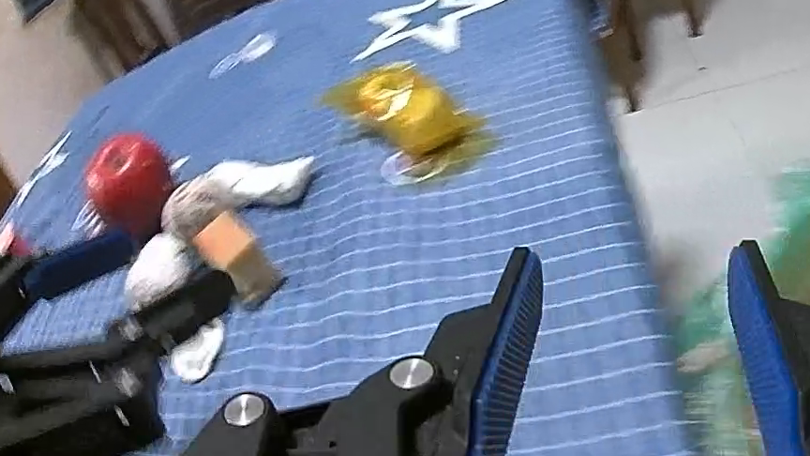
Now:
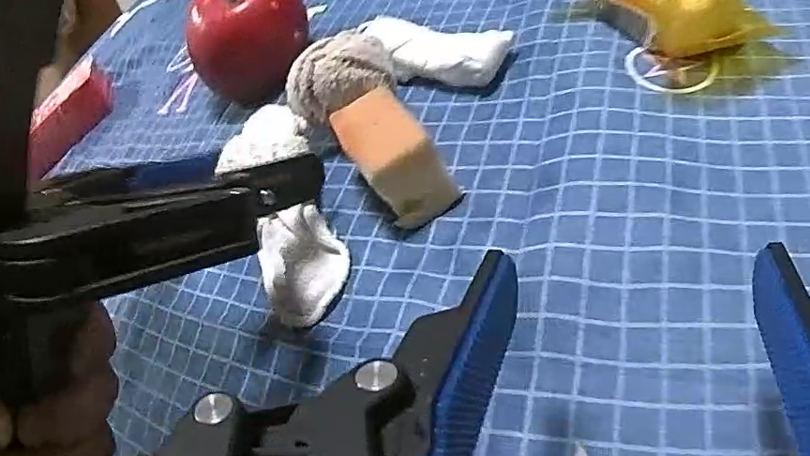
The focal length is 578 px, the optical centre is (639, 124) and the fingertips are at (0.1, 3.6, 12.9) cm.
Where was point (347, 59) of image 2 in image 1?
[200, 197]
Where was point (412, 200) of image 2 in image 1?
[253, 284]
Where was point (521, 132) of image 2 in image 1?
[320, 228]
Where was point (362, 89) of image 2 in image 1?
[212, 216]
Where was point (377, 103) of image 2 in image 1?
[222, 223]
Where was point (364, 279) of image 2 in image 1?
[233, 341]
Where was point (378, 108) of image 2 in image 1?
[223, 226]
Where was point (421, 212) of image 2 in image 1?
[260, 291]
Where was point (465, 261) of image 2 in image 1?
[289, 316]
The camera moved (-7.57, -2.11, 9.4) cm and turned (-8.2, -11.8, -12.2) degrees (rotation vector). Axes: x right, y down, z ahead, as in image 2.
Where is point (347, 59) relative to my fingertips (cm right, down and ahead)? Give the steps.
Match in image 1: (200, 197)
Lens distortion: too large to triangulate
Depth ≈ 21.9 cm
Right of the camera ≈ -12.2 cm
Down from the camera ≈ -2.7 cm
From the fingertips = (right, down, depth) - fingertips = (-12.2, -2.7, 21.9) - (0.1, 3.6, 12.9) = (-12.3, -6.3, 9.0) cm
Is that point where the fingertips would close? no
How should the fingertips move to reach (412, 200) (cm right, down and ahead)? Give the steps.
Match in image 1: (253, 284)
Lens distortion: too large to triangulate
Depth ≈ 19.7 cm
Right of the camera ≈ -8.2 cm
Down from the camera ≈ 2.8 cm
From the fingertips = (right, down, depth) - fingertips = (-8.2, 2.8, 19.7) - (0.1, 3.6, 12.9) = (-8.3, -0.8, 6.8) cm
Is that point where the fingertips would close? no
